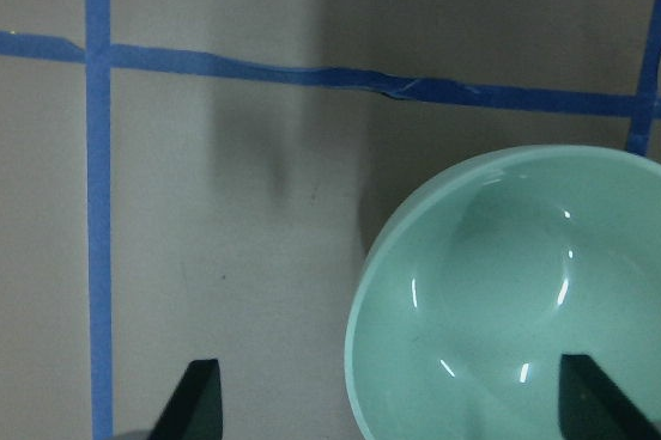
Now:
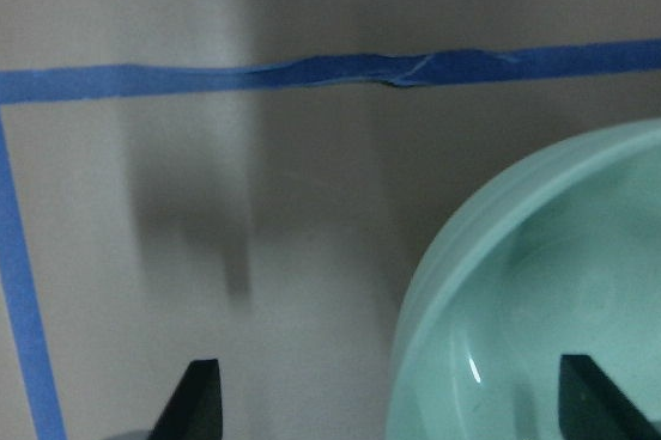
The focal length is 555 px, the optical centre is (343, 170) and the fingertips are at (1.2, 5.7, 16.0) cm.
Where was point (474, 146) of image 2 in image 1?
[439, 148]
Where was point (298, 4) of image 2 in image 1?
[335, 28]
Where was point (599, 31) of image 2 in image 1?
[540, 81]
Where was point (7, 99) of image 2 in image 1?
[117, 64]
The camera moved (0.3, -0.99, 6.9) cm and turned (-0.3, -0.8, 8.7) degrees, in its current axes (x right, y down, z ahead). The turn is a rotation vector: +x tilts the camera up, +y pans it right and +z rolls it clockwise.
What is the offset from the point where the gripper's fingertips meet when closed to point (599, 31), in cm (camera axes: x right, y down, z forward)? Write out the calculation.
Match in image 1: (540, 81)
Lens distortion: small
Without the rotation = (540, 81) rotated by (0.3, 0.8, -8.7) degrees = (533, 48)
Parallax in x = 533 - 599 = -66 px
Pixels from centre = 533 - 343 = 190 px
Depth = (focal length * move right - pixels from centre * move ahead) / parallax = (555 * 0.3 - 190 * 6.9) / (-66) = (166.5 - 1311) / (-66) = -1144.5 / (-66) = 17.3 cm
Right of the camera = (x - centre x) * depth / focal length = (599 - 343) * 17.3 / 555 = 8.0 cm
Down from the camera = (y - centre y) * depth / focal length = (31 - 170) * 17.3 / 555 = -4.3 cm
Offset = (right, down, depth) - fingertips = (8.0, -4.3, 17.3) - (1.2, 5.7, 16.0) = (6.8, -10.0, 1.3) cm
Would the fingertips close on that exact spot? no
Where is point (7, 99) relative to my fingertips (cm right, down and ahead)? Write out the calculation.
Match in image 1: (117, 64)
Lens distortion: small
Without the rotation = (117, 64) rotated by (0.3, 0.8, -8.7) degrees = (112, 96)
Parallax in x = 112 - 7 = 105 px
Pixels from centre = 112 - 343 = -231 px
Depth = (focal length * move right - pixels from centre * move ahead) / parallax = (555 * 0.3 - (-231) * 6.9) / 105 = (166.5 - (-1593.9)) / 105 = 1760.4 / 105 = 16.8 cm
Right of the camera = (x - centre x) * depth / focal length = (7 - 343) * 16.8 / 555 = -10.2 cm
Down from the camera = (y - centre y) * depth / focal length = (99 - 170) * 16.8 / 555 = -2.1 cm
Offset = (right, down, depth) - fingertips = (-10.2, -2.1, 16.8) - (1.2, 5.7, 16.0) = (-11.4, -7.8, 0.8) cm
Would the fingertips close on that exact spot? no
